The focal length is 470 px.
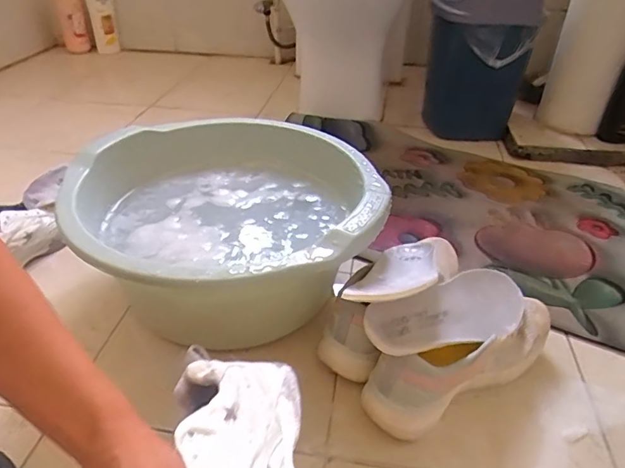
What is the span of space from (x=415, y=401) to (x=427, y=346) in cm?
6.5

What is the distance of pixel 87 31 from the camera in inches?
65.98

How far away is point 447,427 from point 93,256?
0.42m

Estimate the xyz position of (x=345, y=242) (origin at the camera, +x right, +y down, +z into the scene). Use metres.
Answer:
(0.035, 0.009, 0.498)

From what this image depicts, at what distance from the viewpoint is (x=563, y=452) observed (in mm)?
506

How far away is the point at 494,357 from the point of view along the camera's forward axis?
20.43 inches

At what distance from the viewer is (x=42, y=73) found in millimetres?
1760

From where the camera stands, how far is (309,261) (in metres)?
0.49

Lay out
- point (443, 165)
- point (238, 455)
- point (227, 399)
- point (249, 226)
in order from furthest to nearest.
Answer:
point (443, 165) > point (249, 226) > point (227, 399) > point (238, 455)

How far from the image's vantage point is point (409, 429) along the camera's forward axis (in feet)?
1.64

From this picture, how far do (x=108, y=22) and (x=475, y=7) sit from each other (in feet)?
4.32

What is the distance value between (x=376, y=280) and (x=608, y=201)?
0.63m

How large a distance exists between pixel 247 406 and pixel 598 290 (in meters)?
0.58

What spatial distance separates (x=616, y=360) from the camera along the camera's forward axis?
0.61m

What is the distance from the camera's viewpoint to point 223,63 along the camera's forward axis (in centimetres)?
171.7

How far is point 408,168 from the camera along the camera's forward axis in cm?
101.1

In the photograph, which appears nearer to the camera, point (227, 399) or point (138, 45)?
point (227, 399)

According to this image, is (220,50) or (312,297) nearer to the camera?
(312,297)

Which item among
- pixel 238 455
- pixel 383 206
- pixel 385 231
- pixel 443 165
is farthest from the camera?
pixel 443 165

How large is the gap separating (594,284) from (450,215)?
0.25 meters

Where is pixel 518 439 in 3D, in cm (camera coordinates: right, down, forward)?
(22.4, 22.3, 51.5)

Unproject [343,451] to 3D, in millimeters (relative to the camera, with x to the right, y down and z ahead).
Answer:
(33, 232, 507)

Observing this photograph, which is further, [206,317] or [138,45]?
[138,45]
